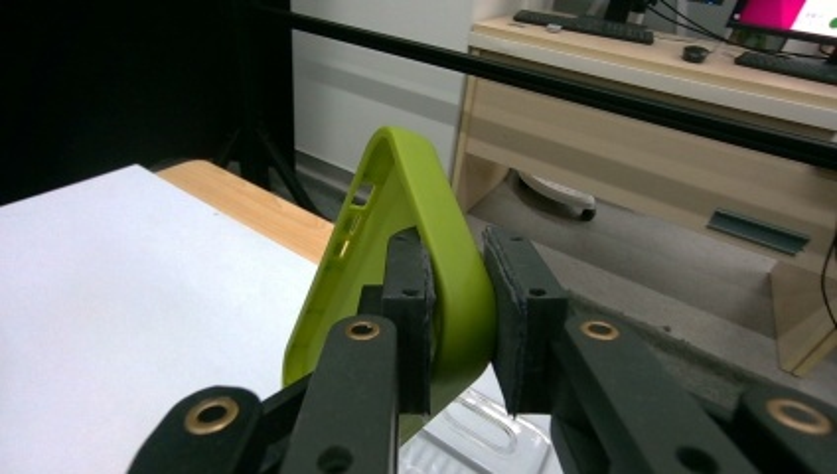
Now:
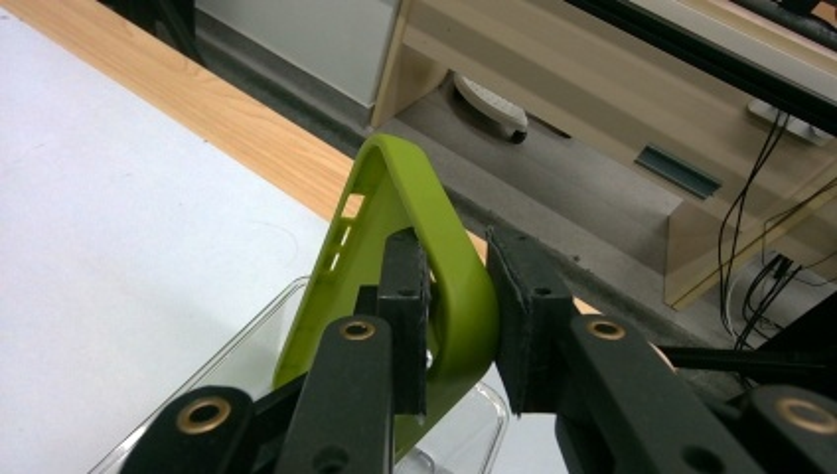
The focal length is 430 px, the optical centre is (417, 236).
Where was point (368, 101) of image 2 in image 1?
hidden
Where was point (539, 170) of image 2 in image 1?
[614, 244]
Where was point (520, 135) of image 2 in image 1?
[589, 212]
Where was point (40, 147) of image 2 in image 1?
[247, 295]
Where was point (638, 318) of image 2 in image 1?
[750, 387]
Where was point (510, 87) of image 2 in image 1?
[568, 176]
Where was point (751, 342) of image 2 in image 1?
out of view
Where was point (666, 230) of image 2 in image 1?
[769, 289]
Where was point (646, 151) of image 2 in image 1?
[717, 216]
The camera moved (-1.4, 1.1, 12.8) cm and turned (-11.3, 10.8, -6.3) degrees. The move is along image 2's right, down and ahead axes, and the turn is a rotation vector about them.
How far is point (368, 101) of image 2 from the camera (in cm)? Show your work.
In image 1: hidden, so can't triangulate
Depth ~ 149.3 cm
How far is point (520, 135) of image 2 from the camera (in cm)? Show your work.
In image 1: (589, 212)
Lens distortion: small
Without the rotation = (589, 212) rotated by (11.3, -10.8, 6.3) degrees = (510, 143)
Parallax in x = 510 - 520 = -10 px
Pixels from centre = 510 - 417 = 93 px
Depth = (focal length * move right - pixels from centre * move ahead) / parallax = (430 * (-1.4) - 93 * 12.8) / (-10) = (-602 - 1190.4) / (-10) = -1792.4 / (-10) = 179.2 cm
